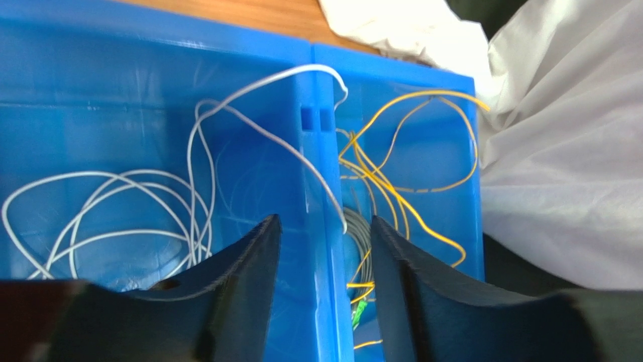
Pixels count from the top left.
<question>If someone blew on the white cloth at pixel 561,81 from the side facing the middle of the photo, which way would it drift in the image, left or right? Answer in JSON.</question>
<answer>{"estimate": "right"}</answer>
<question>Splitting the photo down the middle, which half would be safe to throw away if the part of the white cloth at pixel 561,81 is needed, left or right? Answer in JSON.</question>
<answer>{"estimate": "left"}</answer>
